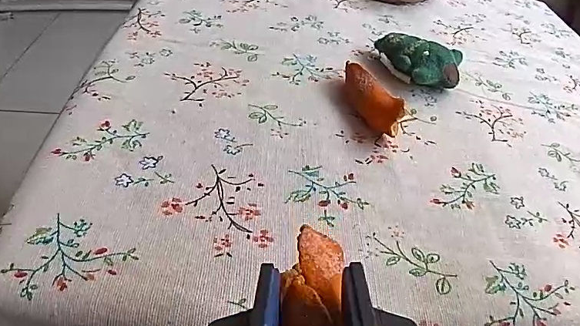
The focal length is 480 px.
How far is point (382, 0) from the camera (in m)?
0.465
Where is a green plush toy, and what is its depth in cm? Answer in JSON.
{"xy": [424, 62], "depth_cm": 32.8}
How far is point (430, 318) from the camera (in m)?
0.180
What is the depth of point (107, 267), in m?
0.177
